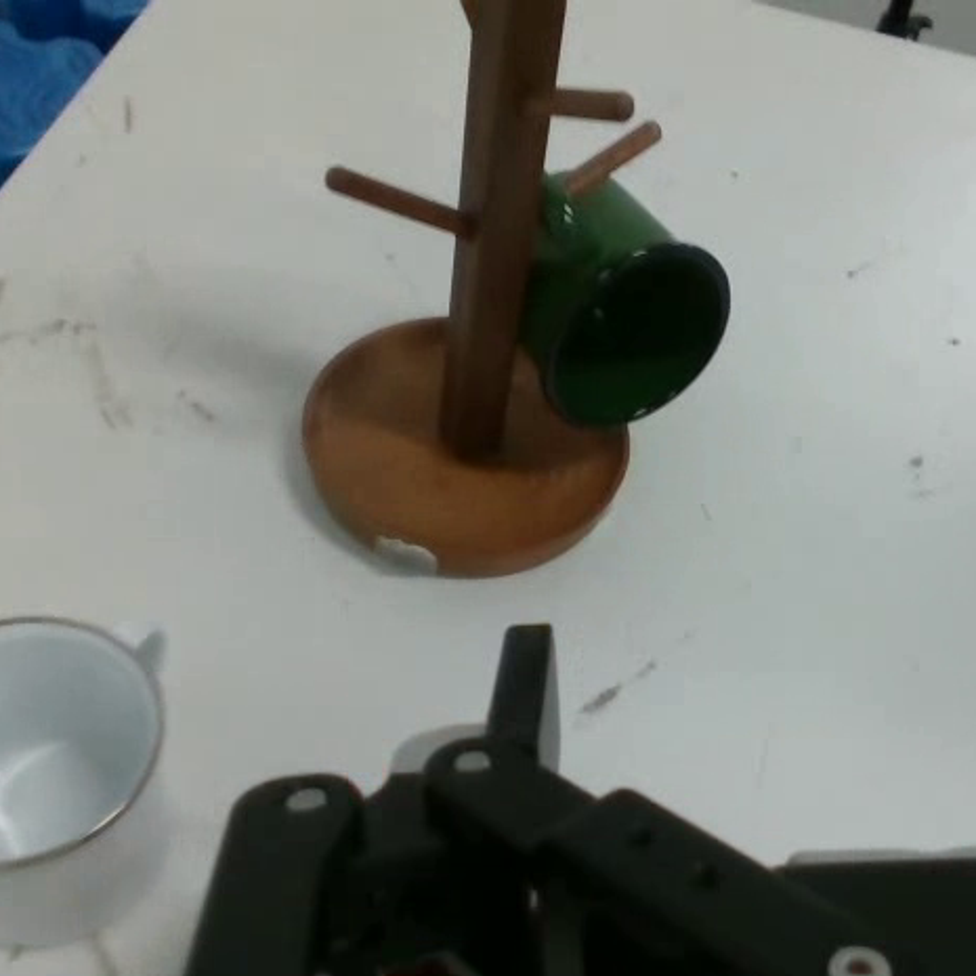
Q: closest to cam between the green mug @ (628,303) and the white mug @ (55,708)?
A. the green mug
B. the white mug
A: B. the white mug
Q: What does the green mug @ (628,303) measure across?
A. 13 centimeters
B. 9 centimeters
C. 18 centimeters
A: B. 9 centimeters
